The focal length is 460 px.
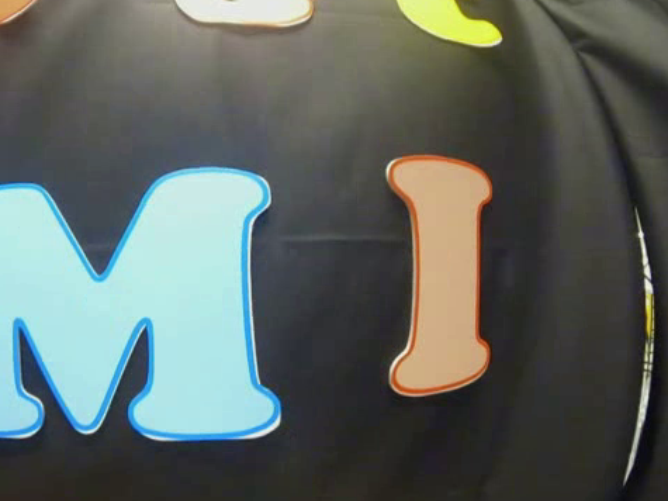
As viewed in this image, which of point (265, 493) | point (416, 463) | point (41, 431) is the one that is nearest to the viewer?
point (41, 431)

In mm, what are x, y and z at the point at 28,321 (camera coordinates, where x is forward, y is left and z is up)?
(339, 279, -66)

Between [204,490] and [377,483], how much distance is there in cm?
20.4

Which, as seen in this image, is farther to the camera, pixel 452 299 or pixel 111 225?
pixel 452 299

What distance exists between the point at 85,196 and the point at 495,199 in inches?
18.54

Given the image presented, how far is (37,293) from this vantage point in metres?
0.347

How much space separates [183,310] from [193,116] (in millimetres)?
235

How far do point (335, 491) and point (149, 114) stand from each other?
1.672 feet

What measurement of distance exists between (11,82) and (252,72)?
28.4 cm

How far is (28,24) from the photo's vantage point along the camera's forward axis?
0.429 meters

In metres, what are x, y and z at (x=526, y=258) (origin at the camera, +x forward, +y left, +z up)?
(0.552, -0.255, 0.002)

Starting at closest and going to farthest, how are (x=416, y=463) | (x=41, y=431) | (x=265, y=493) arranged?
(x=41, y=431) → (x=265, y=493) → (x=416, y=463)

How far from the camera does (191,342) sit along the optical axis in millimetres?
379

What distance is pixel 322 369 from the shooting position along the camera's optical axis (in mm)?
431

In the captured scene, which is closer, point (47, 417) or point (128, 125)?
point (47, 417)

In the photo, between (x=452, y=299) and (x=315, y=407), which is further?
(x=452, y=299)

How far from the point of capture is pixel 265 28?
1.656 feet

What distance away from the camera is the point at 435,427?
0.487m

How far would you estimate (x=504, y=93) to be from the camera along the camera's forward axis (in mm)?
591

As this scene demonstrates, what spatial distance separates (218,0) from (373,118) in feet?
0.887

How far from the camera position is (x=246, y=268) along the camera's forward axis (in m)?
0.413

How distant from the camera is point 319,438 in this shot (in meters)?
0.426

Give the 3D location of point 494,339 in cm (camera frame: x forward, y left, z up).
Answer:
(52.4, -20.4, -11.0)
